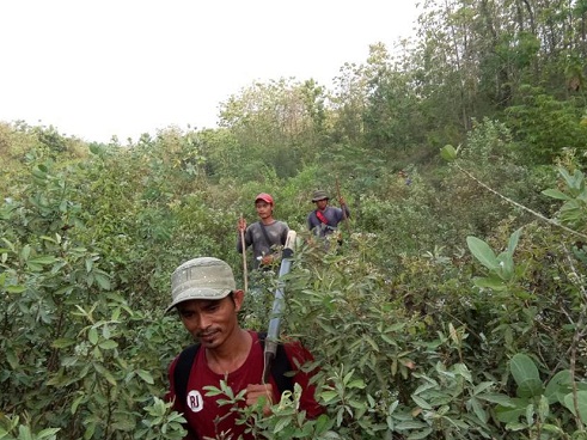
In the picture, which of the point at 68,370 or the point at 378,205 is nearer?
the point at 68,370

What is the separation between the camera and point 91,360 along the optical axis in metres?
1.49

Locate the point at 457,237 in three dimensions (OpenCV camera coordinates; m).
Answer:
(1.46, 0.15, 4.95)

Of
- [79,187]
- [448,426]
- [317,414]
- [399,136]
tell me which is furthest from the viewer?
[399,136]

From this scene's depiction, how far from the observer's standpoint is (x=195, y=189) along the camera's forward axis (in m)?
8.36

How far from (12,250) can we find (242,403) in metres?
0.78

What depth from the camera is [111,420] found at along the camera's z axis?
5.22ft

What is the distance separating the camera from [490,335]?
5.92 ft

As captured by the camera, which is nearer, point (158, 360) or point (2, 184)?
point (158, 360)

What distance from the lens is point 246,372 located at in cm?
179

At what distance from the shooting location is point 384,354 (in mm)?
1531

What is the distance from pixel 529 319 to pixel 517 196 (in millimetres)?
5556

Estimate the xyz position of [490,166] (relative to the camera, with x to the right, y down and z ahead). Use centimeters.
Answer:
(279, -75, 782)

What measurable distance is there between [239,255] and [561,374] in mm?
4510

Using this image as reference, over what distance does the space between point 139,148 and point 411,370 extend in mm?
1858

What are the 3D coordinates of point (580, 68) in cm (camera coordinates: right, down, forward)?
(639, -337, 1223)

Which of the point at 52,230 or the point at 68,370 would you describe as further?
the point at 52,230

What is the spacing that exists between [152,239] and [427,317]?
4.63 feet

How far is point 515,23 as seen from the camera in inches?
659

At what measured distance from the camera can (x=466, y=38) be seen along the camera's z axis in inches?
672

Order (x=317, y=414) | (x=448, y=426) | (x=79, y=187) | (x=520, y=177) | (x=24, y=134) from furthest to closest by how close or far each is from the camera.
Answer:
(x=24, y=134) → (x=520, y=177) → (x=79, y=187) → (x=317, y=414) → (x=448, y=426)

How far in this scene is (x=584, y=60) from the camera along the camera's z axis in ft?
43.1

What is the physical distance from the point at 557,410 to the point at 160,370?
1257mm
